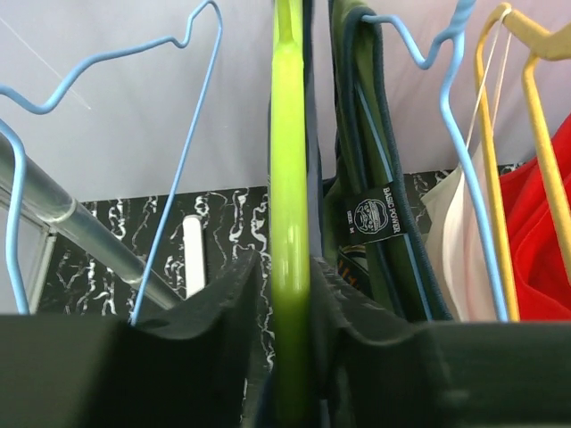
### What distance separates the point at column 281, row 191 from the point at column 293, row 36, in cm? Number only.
6

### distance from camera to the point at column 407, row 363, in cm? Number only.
3

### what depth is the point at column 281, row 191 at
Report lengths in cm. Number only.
11

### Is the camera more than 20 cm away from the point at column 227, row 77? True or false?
true

